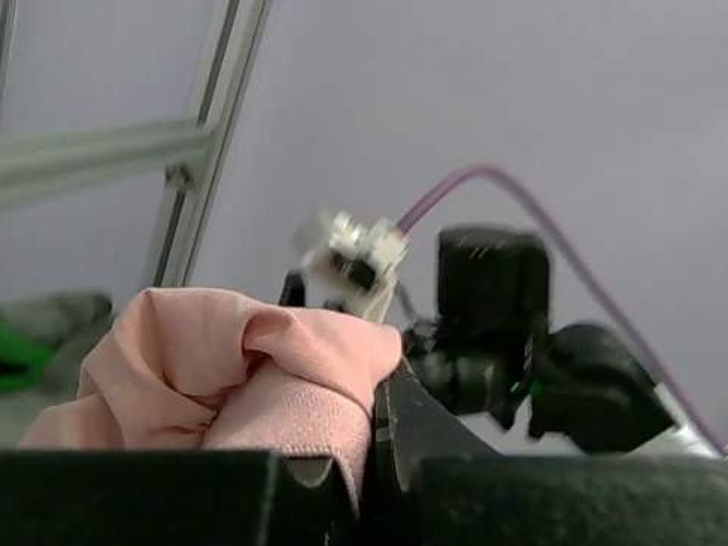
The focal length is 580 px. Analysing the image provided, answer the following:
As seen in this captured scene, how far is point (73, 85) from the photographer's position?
0.675 meters

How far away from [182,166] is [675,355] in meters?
0.585

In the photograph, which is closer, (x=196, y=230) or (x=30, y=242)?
(x=196, y=230)

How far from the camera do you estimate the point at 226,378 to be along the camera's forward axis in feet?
0.372

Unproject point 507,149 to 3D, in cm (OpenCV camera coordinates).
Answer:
(15.4, -13.1, 61.7)

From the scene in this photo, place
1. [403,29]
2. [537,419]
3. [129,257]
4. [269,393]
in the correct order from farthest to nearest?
[129,257]
[403,29]
[537,419]
[269,393]

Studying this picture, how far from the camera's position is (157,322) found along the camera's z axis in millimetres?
117

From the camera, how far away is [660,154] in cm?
59.5

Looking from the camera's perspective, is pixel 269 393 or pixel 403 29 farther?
pixel 403 29

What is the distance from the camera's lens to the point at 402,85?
0.611 meters

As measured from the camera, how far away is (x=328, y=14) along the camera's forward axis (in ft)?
1.962

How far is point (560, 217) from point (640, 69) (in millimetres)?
166

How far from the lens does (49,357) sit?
0.380m

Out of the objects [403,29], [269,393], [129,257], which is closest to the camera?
[269,393]

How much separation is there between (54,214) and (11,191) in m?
0.440

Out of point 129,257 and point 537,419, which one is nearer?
point 537,419

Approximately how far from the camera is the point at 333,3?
1.950 feet

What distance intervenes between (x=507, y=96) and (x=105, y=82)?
0.449 meters

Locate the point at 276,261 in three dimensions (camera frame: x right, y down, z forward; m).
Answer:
(-0.104, -0.013, 0.698)

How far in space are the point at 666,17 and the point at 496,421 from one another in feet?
1.444

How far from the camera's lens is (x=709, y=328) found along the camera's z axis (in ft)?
2.132

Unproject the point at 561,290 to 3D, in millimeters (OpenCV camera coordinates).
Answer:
(227, 20, 660)
